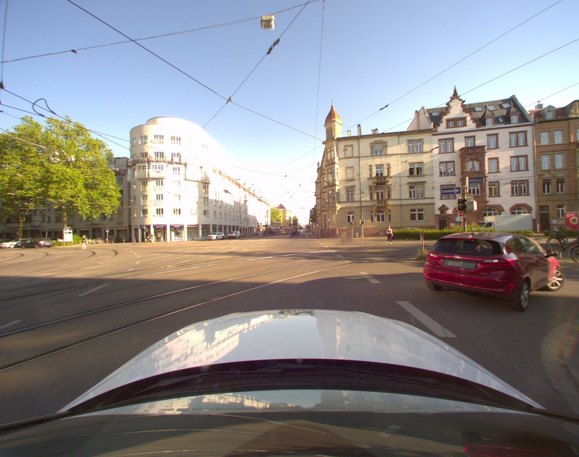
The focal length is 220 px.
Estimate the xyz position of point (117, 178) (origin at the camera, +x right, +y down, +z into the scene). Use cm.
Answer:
(-4071, -1115, 5014)

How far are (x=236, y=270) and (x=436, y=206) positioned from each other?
3819 centimetres

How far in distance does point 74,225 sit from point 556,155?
96.0m

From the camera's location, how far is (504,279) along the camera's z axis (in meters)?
3.90

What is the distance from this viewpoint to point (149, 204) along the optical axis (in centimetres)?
4209

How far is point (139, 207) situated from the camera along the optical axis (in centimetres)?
4251

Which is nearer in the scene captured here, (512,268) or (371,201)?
(512,268)

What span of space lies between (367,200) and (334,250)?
2573 centimetres

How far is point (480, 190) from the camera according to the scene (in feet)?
112

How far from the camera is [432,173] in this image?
119ft

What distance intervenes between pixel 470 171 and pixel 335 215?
874 inches

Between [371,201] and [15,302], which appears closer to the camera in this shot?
[15,302]

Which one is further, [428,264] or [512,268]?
[428,264]

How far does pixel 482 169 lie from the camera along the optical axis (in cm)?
3400

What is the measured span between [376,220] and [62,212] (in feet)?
197

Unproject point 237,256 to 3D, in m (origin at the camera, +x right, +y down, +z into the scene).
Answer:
(-3.43, 1.76, 13.27)

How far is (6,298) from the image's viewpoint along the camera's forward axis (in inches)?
211

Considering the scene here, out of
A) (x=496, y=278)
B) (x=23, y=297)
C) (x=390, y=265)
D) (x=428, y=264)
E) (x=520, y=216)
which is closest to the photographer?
(x=496, y=278)

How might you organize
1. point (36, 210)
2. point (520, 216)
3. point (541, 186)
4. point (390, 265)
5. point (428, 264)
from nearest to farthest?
point (428, 264) < point (390, 265) < point (520, 216) < point (541, 186) < point (36, 210)

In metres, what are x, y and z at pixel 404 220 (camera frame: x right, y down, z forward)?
(18.90, -1.09, 36.92)

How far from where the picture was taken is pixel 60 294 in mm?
5556

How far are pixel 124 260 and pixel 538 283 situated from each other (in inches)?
694

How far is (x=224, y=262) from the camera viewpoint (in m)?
10.6
